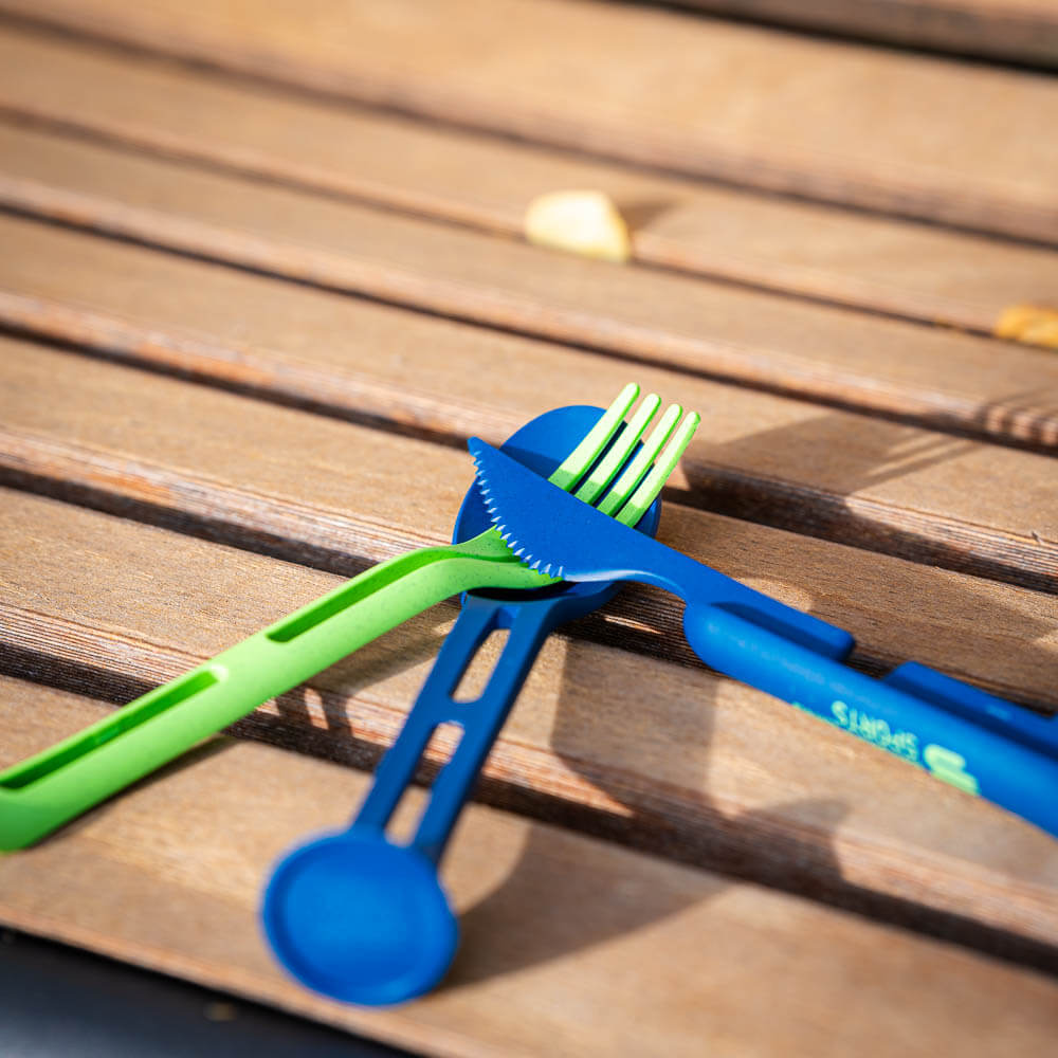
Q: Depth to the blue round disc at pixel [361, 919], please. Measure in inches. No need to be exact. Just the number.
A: 12
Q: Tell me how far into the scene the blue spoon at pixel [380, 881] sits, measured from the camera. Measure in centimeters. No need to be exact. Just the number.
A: 29
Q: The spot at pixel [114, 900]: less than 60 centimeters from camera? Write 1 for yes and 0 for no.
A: 1
